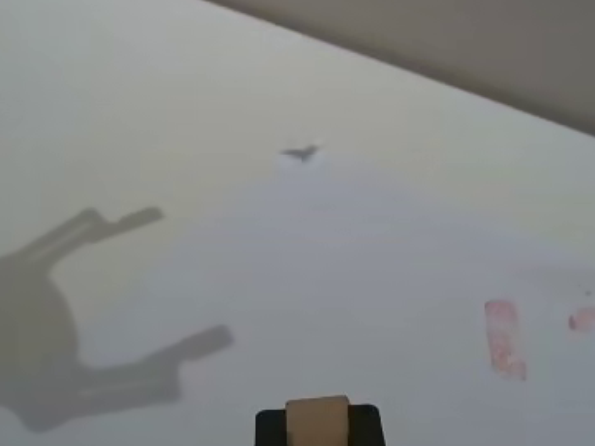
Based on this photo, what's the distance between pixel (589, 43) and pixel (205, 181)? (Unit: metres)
around 0.226 metres
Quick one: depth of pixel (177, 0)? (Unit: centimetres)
around 45.8 centimetres
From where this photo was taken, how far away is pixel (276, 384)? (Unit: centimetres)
around 26.1 centimetres
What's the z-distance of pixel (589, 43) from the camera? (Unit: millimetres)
around 363 millimetres
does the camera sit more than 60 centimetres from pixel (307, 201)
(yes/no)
no
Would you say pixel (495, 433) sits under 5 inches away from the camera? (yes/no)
no
